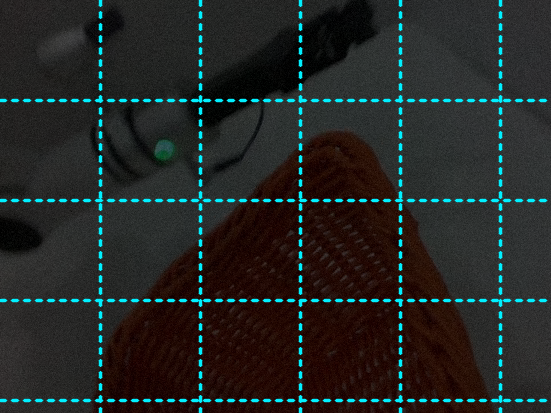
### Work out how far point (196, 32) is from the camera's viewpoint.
Approximately 92.5 cm.

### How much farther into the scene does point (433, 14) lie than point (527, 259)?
Approximately 30.7 cm.

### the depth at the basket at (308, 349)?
The camera is 48.1 cm from the basket at (308, 349).

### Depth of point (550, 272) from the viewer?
Its depth is about 48.7 cm.

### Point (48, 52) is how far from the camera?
That's 48.7 cm.

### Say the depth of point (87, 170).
Approximately 52.1 cm.

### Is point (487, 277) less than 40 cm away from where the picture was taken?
No.

